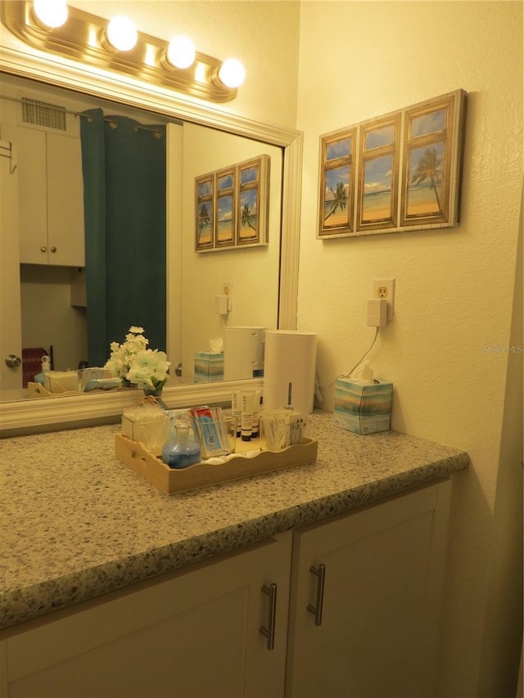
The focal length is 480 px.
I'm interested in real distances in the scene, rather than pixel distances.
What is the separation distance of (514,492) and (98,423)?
100 centimetres

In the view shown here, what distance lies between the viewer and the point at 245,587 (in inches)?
30.7

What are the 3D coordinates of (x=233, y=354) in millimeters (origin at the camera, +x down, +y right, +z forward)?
(17, -86, 1448)

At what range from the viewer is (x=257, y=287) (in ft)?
4.93

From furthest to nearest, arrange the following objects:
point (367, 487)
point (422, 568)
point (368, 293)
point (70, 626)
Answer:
point (368, 293) → point (422, 568) → point (367, 487) → point (70, 626)

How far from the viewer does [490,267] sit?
1026mm

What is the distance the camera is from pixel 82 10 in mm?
1097

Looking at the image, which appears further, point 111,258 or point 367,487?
point 111,258

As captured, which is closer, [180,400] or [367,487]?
[367,487]

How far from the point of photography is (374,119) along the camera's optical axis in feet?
4.05

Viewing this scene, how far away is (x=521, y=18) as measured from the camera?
957 millimetres

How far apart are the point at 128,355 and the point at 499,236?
36.1 inches

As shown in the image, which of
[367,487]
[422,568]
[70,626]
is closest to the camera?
[70,626]

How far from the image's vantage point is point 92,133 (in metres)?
1.16

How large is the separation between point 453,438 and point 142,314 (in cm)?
84

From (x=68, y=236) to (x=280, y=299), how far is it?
0.66 meters

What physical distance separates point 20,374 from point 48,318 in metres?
0.15

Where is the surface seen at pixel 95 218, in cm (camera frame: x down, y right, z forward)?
(-32, -41, 117)

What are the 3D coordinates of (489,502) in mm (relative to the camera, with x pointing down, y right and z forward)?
(343, 506, 1062)

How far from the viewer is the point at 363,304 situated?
4.30 feet

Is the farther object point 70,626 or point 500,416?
point 500,416

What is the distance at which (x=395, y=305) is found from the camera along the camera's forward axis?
4.03 feet

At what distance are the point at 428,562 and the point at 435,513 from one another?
0.12 m
